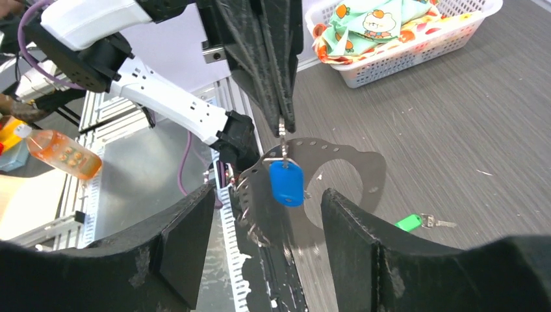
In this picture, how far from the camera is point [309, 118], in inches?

roughly 26.4 inches

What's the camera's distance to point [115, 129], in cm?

roughly 87.1 centimetres

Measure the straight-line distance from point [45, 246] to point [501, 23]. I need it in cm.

roughly 123.9 centimetres

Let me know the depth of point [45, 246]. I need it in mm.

roughly 715 millimetres

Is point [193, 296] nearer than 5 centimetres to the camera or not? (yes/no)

no

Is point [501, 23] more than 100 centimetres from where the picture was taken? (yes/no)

no

